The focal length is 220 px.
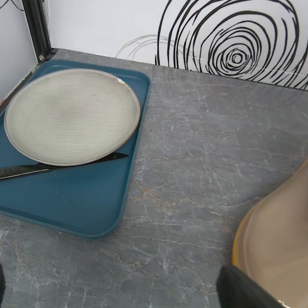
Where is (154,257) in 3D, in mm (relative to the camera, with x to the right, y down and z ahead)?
(-3, 103, 245)

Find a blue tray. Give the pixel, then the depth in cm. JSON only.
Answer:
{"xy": [71, 206], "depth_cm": 25.7}

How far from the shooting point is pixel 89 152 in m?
0.288

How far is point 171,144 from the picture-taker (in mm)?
344

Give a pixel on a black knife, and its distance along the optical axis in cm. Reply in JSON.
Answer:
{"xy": [19, 174], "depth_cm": 26.4}

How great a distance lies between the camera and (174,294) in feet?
0.752

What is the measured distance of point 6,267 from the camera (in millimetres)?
209

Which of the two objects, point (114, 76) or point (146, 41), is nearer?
point (114, 76)

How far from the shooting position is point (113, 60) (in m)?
0.480

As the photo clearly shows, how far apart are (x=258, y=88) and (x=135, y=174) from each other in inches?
11.98

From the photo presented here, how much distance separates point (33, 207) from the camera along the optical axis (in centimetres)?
24.8

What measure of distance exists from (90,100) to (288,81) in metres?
0.406

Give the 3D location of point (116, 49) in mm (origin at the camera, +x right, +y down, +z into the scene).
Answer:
(-89, -227, 502)

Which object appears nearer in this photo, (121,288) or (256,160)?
(121,288)

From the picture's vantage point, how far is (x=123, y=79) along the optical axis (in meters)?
0.417

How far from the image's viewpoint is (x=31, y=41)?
0.457m

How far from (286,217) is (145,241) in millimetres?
144

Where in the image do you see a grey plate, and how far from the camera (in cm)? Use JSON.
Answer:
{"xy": [71, 116], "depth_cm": 33.0}

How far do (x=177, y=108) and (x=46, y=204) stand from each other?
256mm

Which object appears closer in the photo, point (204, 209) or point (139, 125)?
point (204, 209)
